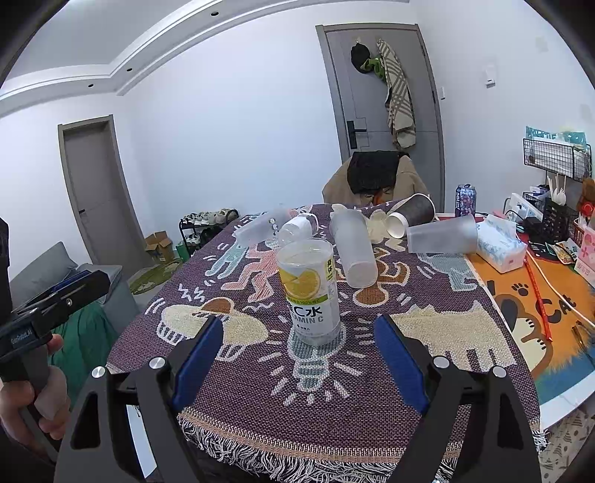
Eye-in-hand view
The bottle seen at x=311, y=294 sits 0.24 meters from the camera.
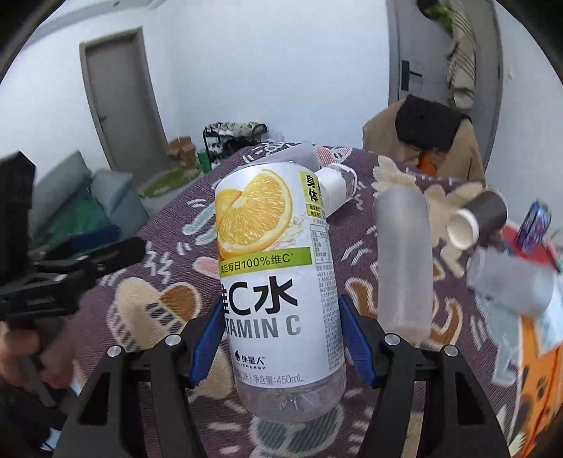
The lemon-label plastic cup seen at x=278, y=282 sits 0.09 meters from the camera.
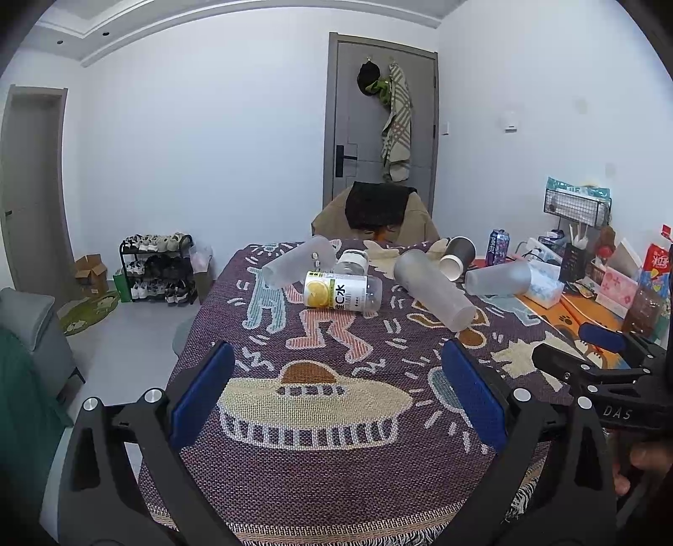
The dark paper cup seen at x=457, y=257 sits 0.56 meters from the camera.
